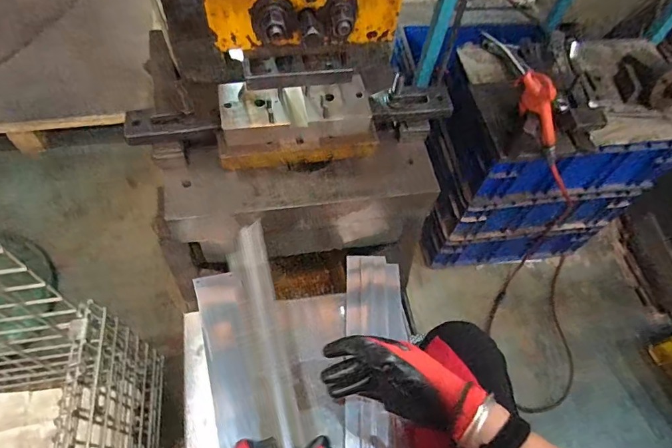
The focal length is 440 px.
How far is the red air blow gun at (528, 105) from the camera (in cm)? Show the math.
Endpoints: (487, 33), (551, 162)
Real size ≈ 25.3 cm
Size in the image = √((551 − 487)² + (162 − 33)²) = 144 px
Depth = focal length × real size ÷ size in the image = 440 × 25.3 ÷ 144 = 77.3 cm
